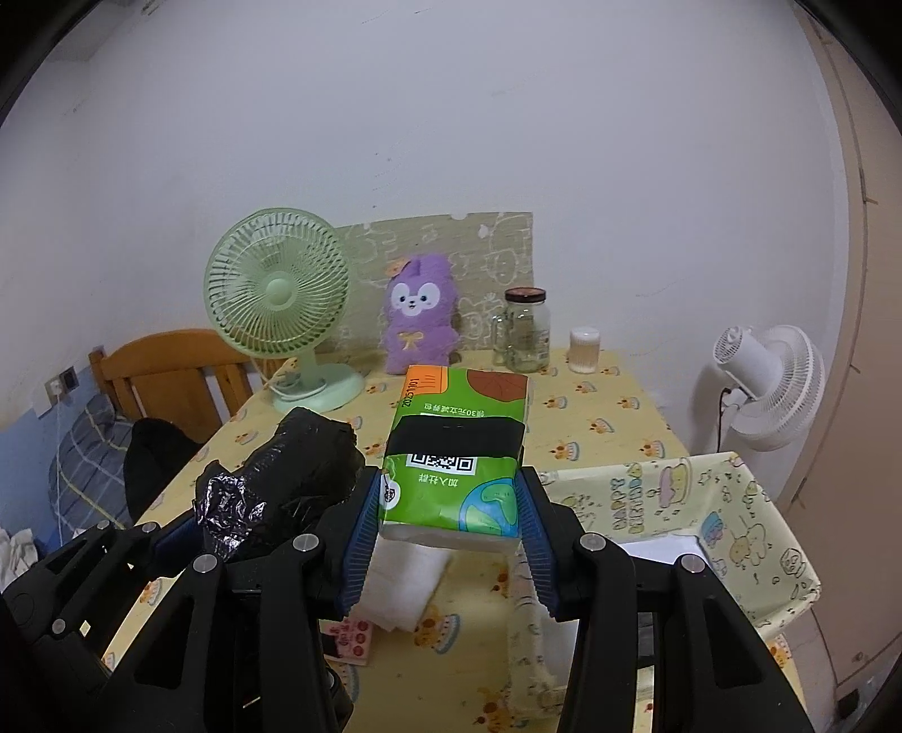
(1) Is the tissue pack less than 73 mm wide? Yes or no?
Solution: Yes
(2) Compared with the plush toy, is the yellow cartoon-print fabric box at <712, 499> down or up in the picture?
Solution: Down
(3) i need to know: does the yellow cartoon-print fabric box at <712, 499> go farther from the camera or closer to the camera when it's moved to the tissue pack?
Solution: Closer
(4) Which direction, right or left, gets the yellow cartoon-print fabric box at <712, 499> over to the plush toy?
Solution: Left
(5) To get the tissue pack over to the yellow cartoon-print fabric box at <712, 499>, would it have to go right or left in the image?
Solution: Right
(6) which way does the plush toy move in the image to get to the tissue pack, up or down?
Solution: Down
